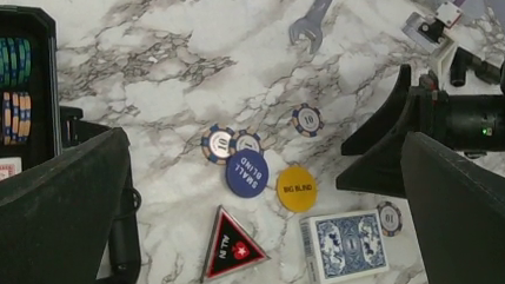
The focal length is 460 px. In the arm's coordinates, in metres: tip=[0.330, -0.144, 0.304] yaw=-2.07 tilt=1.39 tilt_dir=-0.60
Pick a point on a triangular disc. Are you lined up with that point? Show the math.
Triangular disc: at (234, 251)
Where the gripper would land if lowered vertically: (99, 255)
Error right in the picture ≈ 0.115 m
Error up in the picture ≈ 0.010 m
Picture right, in the arm's axes = (cos(yaw), sin(yaw)) = (cos(-2.07), sin(-2.07)) = (-0.479, -0.878)
Picture up, in the arm's axes = (-sin(yaw), cos(yaw)) = (0.878, -0.479)
Move = error right × picture right + error up × picture up = 0.115 × (-0.479, -0.878) + 0.010 × (0.878, -0.479) = (-0.046, -0.106) m
Goal = tip + move = (0.330, -0.144) + (-0.046, -0.106) = (0.284, -0.250) m
Length of the move = √((-0.046)² + (-0.106)²) = 0.116 m
Lined up (within 0.02 m)? 0.116 ≥ 0.02, so no
